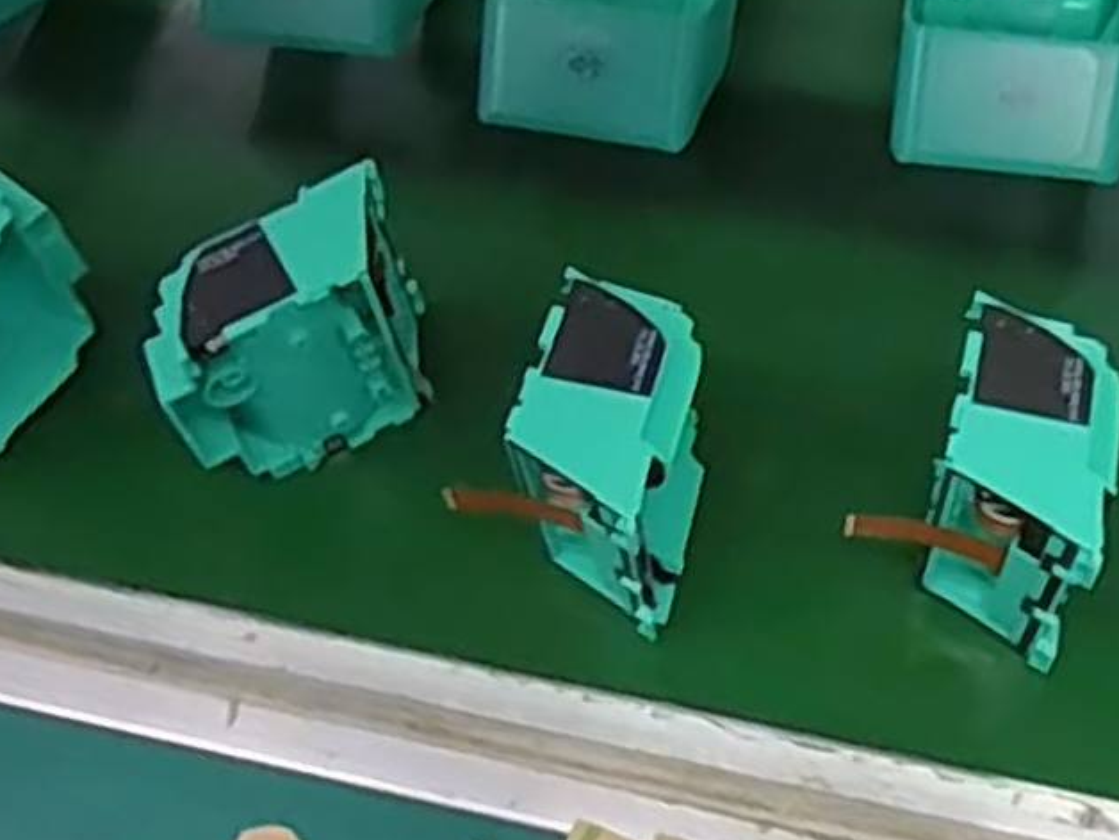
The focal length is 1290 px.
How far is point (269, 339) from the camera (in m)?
0.37
